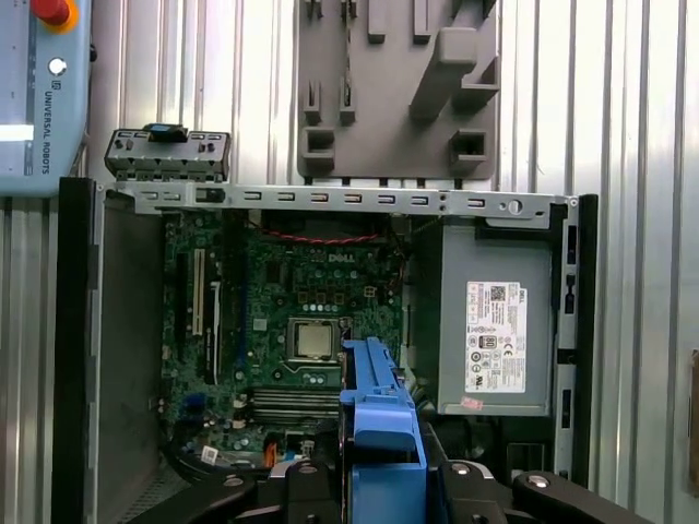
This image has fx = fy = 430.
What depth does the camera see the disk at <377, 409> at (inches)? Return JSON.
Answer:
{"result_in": 5.0}
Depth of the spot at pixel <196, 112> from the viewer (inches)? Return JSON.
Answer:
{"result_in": 18.0}
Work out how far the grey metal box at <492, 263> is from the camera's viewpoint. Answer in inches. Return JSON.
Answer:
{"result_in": 11.9}
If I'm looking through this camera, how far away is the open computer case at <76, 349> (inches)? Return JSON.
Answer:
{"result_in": 11.1}
